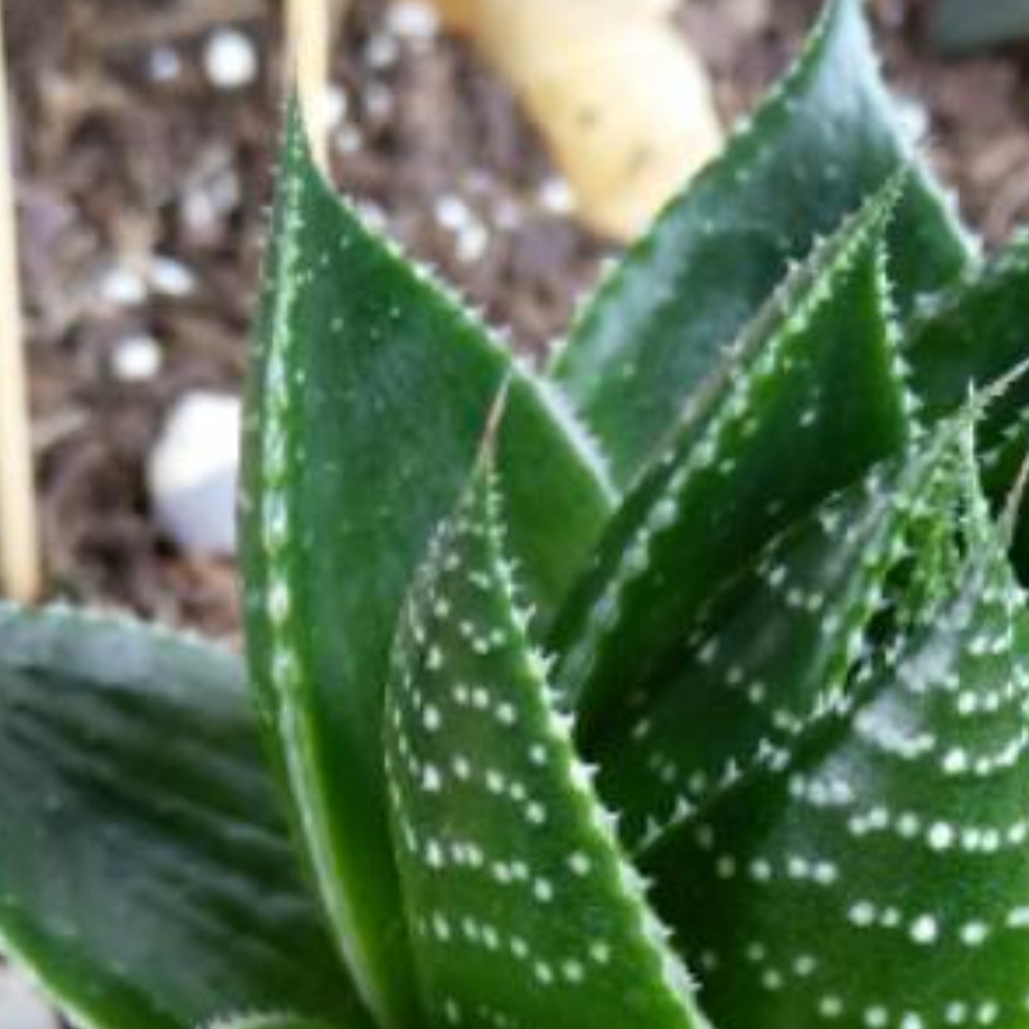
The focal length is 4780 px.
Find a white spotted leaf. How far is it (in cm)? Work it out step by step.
Position in the image: (369, 523)
Endpoints: (299, 131), (376, 1020)
Apparent span = √((376 − 299)² + (1020 − 131)²) = 892 px
Physical span ≈ 5.4 cm
Distance = focal length × physical span ÷ apparent span = 4780 × 5.4 ÷ 892 = 28.9 cm
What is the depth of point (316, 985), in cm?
30.1
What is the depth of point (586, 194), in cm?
46.9
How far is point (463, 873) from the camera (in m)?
0.265
